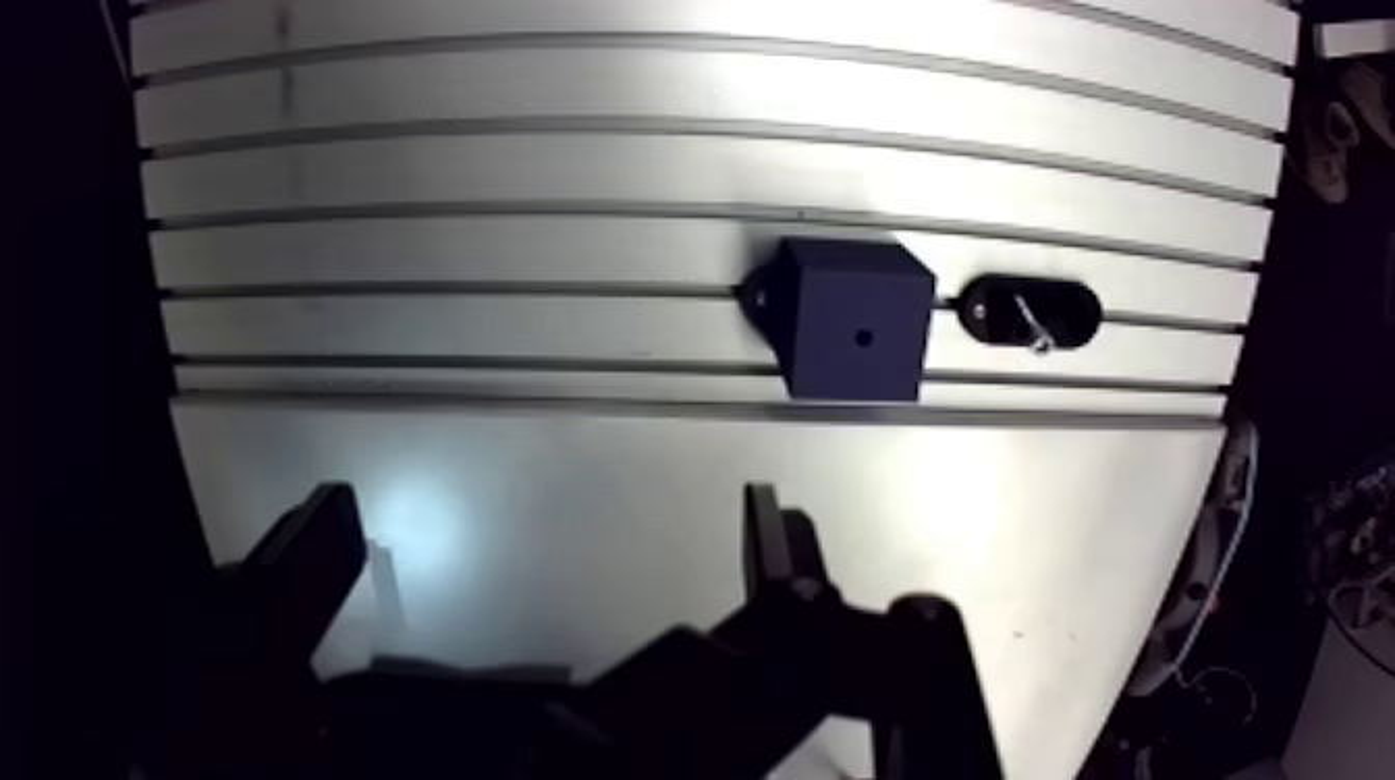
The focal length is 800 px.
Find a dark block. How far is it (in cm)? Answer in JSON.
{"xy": [839, 295], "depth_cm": 41.0}
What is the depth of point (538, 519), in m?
0.537
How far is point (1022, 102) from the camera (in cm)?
42.7
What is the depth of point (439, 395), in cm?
50.3
